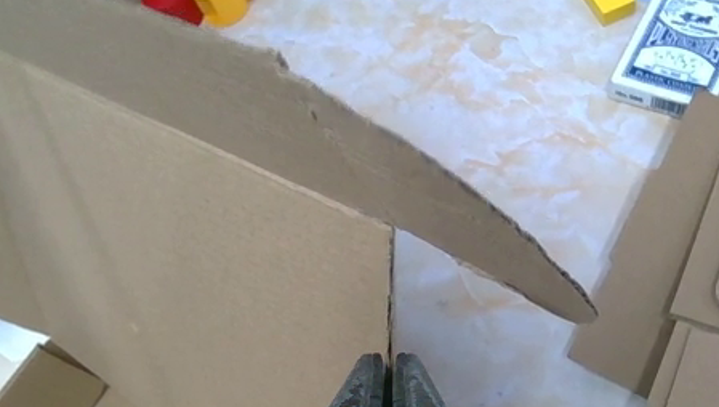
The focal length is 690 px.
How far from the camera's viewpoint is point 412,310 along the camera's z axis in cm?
41.7

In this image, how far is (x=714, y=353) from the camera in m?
0.325

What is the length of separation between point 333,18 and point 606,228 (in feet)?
0.892

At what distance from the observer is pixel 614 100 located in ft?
1.495

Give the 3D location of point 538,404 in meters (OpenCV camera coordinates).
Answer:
(0.099, 0.111, 0.369)

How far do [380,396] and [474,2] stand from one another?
45.8cm

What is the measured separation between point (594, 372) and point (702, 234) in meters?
0.093

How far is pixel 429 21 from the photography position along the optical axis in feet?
1.741

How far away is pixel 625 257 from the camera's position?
37.0cm

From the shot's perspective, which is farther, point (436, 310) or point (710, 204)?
point (436, 310)

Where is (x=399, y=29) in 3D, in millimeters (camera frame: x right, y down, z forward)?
(31, -129, 534)

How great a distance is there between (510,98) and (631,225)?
141mm

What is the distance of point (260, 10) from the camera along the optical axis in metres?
0.582

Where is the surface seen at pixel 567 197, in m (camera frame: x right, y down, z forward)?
(0.131, -0.003, 0.428)

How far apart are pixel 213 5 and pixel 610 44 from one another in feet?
0.989

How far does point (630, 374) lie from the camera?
355 millimetres

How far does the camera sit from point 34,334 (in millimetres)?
479

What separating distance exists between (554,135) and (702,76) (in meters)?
0.096

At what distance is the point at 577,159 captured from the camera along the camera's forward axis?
441 mm
